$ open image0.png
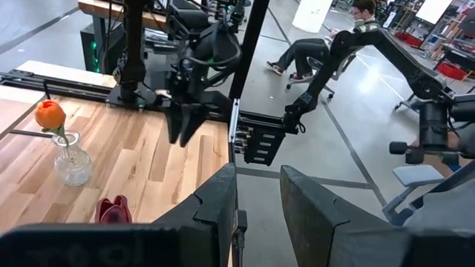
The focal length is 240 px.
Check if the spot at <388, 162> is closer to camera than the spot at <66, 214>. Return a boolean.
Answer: False
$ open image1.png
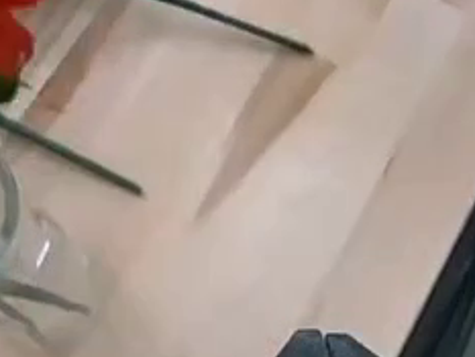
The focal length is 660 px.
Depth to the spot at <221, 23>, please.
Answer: Around 373 millimetres.
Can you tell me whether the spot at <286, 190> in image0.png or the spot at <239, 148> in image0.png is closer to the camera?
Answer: The spot at <286, 190> in image0.png.
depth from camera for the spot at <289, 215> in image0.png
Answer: Around 90 millimetres.
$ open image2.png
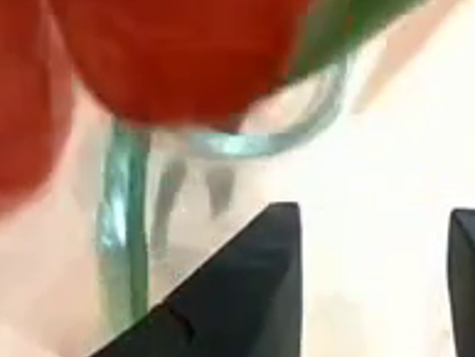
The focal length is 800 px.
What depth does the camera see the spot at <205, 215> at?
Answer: Around 290 millimetres.
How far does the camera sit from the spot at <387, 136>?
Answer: Around 311 millimetres.
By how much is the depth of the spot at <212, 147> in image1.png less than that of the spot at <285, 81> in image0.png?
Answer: 3011 millimetres.
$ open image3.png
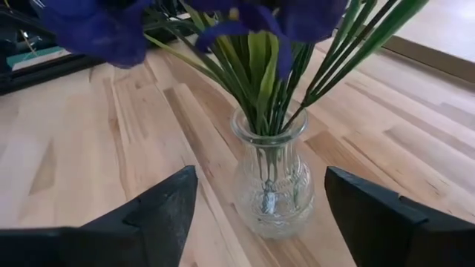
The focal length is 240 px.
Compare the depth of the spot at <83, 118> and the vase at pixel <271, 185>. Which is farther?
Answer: The spot at <83, 118>.
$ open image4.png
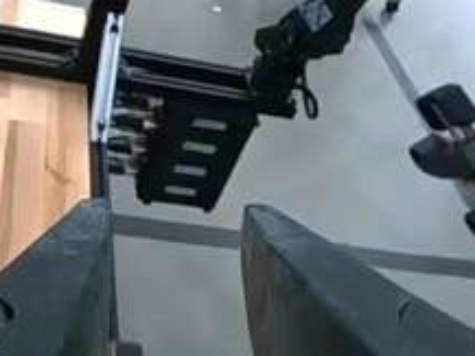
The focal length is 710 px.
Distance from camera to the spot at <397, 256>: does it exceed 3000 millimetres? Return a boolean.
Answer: False
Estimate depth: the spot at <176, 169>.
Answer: Around 993 millimetres.
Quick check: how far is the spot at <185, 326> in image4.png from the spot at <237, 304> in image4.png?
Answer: Around 173 millimetres.
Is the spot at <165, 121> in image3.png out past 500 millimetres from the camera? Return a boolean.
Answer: False
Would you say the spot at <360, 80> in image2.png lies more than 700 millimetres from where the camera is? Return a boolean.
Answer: False
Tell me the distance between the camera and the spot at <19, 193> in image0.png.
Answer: Around 523 millimetres.
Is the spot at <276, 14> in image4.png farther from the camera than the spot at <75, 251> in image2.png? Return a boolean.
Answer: True
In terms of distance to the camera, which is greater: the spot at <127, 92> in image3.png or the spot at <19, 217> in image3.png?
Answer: The spot at <127, 92> in image3.png.
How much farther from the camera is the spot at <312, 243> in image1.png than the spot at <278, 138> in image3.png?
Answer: 195 millimetres.
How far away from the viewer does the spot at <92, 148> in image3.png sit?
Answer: Around 360 millimetres.
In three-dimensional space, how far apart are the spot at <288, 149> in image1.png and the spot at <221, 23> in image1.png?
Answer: Around 80 millimetres.
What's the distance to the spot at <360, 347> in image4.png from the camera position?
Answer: Around 70 millimetres.
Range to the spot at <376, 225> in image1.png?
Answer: Around 345 millimetres.
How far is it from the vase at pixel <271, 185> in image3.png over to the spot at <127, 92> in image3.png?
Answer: Around 394 millimetres.
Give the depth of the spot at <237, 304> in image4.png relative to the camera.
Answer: Around 1870 millimetres.
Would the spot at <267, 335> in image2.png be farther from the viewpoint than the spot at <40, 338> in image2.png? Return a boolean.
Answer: False
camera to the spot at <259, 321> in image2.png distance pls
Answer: Around 73 millimetres.
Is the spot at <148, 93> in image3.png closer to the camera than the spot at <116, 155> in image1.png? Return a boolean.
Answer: False
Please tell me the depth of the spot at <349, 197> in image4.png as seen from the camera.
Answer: Around 2359 millimetres.
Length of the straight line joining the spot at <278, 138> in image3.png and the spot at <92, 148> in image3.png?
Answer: Around 328 millimetres.
